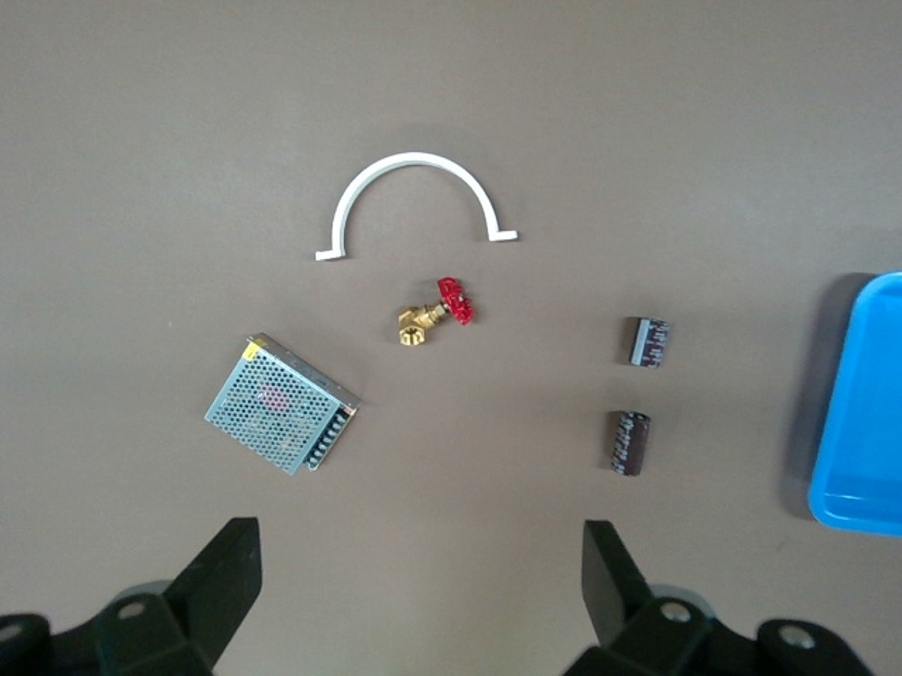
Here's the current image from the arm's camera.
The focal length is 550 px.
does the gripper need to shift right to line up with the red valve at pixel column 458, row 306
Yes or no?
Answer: Yes.
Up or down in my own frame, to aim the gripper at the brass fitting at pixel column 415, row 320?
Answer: Up.
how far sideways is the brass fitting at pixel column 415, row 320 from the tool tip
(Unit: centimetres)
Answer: Left 3.0 cm.
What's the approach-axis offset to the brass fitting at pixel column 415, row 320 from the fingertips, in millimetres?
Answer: Approximately 386 mm.
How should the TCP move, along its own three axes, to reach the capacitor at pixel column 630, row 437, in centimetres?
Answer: Right 18.9 cm, down 6.8 cm and forward 39.1 cm.
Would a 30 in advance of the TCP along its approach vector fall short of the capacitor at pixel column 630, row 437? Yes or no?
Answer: No.
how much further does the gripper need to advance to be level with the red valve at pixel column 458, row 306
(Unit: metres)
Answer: Approximately 0.371 m.
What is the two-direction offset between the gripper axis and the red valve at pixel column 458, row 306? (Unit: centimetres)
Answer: Right 1.3 cm and up 6.6 cm.
